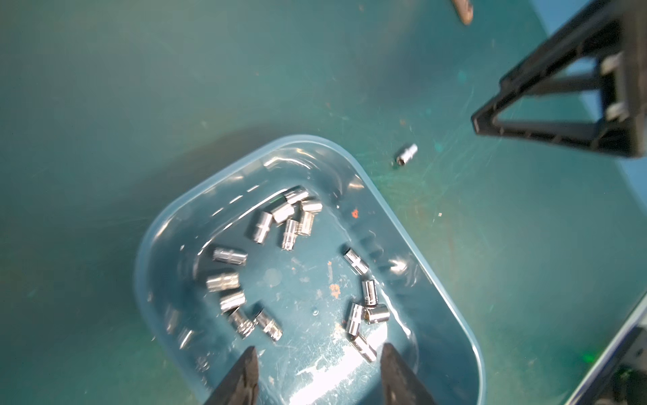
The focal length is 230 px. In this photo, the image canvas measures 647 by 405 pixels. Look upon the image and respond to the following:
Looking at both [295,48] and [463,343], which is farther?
[295,48]

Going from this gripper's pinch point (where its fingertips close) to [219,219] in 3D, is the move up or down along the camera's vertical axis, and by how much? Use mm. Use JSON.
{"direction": "up", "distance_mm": 43}

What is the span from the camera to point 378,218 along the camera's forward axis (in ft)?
0.578

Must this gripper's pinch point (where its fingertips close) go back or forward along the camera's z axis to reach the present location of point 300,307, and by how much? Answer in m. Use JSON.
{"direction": "forward", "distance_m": 0.105}

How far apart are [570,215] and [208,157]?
0.473 meters

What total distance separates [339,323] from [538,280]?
0.273 m

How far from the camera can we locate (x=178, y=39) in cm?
20.9

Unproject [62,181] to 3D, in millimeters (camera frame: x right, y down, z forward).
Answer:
(-195, -21, 170)

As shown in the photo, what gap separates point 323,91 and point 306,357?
242 millimetres

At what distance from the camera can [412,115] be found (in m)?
0.269

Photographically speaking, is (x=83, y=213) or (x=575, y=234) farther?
(x=575, y=234)

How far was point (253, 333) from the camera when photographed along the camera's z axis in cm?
18.7

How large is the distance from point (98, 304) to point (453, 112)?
1.303 ft

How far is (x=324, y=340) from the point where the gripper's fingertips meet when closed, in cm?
12.1

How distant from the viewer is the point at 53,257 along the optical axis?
16.2 centimetres

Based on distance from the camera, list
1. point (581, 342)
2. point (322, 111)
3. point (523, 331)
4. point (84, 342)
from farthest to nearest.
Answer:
point (581, 342), point (523, 331), point (322, 111), point (84, 342)

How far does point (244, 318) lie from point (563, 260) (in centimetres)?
41.0

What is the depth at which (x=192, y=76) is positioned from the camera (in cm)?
20.7

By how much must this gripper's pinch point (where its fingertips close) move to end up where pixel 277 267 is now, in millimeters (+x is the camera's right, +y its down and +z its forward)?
(-38, -3, 104)

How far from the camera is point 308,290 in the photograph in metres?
0.204

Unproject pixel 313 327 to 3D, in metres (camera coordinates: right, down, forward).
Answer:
(-0.007, 0.097, 0.201)

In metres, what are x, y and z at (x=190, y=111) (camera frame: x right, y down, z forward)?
(-0.117, -0.082, 0.202)

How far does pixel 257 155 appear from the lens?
14.8cm

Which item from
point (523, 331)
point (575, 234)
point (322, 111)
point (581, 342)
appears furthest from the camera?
point (575, 234)

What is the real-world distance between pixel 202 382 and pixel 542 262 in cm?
39.3

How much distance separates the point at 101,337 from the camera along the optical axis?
0.163 meters

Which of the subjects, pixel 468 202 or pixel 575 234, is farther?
pixel 575 234
